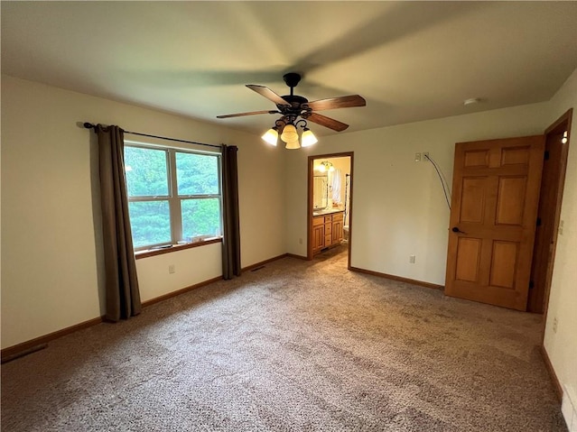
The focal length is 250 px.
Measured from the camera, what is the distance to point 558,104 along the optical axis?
94.8 inches

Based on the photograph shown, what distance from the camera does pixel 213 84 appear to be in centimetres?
226

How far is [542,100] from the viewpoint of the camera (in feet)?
8.76

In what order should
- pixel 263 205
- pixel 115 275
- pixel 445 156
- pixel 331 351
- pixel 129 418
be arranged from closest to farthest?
pixel 129 418 → pixel 331 351 → pixel 115 275 → pixel 445 156 → pixel 263 205

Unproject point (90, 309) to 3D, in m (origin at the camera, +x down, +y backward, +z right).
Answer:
(0.99, -2.67, -2.10)

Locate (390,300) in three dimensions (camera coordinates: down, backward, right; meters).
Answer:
(1.08, -3.20, 1.30)

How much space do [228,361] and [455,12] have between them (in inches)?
110

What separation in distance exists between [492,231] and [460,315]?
3.54ft

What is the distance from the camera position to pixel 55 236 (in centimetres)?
239

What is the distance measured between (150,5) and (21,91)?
5.83ft

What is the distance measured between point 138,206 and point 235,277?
5.84ft

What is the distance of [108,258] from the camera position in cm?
265

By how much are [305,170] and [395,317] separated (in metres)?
2.96

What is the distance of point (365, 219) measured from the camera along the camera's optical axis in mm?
4142

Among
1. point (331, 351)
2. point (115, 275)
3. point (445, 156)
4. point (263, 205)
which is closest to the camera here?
point (331, 351)

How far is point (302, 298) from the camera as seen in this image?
328 centimetres

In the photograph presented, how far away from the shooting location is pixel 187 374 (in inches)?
77.0

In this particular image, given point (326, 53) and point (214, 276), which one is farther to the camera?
point (214, 276)

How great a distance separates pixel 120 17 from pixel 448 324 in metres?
3.65

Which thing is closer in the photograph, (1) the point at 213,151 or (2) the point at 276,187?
(1) the point at 213,151

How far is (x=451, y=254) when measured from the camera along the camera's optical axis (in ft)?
10.7

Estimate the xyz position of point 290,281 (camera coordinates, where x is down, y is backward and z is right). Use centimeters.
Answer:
(101, -387, 3)

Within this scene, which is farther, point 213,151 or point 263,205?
point 263,205
